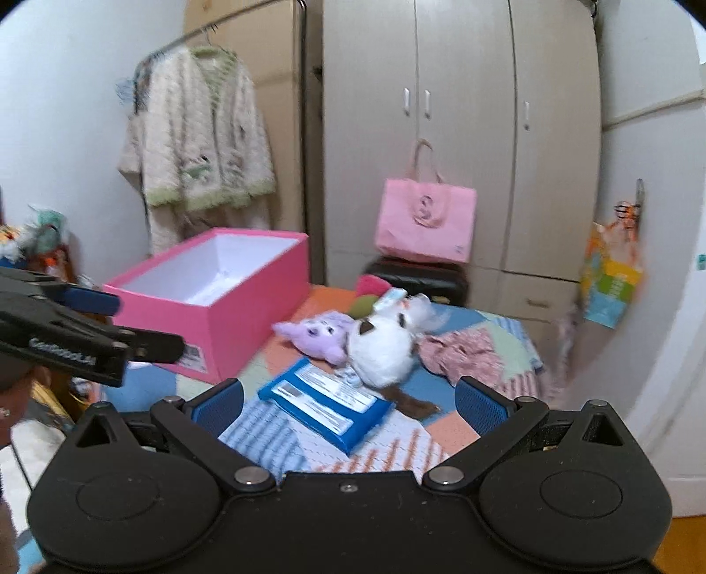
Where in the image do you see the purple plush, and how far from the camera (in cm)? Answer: (316,335), 41 cm
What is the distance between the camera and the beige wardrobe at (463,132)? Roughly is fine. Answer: 98 cm
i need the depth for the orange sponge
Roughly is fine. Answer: This image doesn't seem to have an orange sponge in it.
